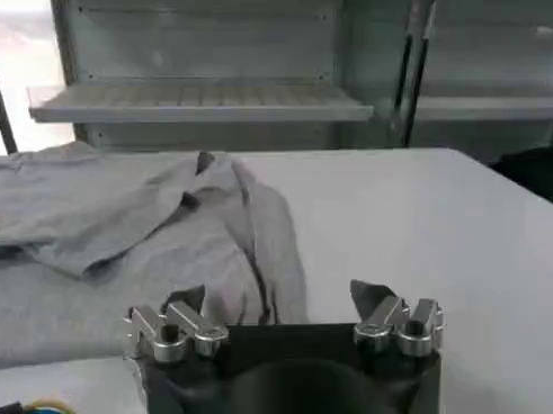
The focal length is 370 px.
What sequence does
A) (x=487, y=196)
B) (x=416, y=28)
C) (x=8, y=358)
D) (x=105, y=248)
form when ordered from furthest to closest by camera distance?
(x=416, y=28)
(x=487, y=196)
(x=105, y=248)
(x=8, y=358)

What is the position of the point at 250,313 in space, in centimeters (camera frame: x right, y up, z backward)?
(-1.6, -6.7, -23.3)

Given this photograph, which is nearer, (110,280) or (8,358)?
(8,358)

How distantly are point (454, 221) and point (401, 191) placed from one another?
7.0 centimetres

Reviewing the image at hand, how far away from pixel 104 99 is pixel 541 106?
51.13 inches

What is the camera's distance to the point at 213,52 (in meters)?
1.27

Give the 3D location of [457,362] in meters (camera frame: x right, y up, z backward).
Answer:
(0.101, -0.087, -0.206)

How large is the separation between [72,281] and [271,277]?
13.9 centimetres

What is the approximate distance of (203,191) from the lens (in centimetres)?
38.6

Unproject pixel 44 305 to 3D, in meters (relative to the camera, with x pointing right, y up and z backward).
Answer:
(-0.148, -0.063, -0.233)

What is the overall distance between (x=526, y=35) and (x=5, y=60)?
1.96 m

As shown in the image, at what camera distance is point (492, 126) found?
1.50 metres

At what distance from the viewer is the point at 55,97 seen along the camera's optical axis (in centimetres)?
102.5

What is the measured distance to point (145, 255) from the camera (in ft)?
0.94

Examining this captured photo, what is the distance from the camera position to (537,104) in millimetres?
1188

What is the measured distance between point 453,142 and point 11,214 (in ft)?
5.02

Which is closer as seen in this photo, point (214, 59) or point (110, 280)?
point (110, 280)

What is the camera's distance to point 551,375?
0.20 metres

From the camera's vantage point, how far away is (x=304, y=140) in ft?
4.67

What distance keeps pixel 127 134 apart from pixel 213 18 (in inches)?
19.42

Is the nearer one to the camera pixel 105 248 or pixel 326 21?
pixel 105 248

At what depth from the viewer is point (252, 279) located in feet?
0.87

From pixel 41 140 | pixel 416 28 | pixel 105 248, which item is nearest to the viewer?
pixel 105 248
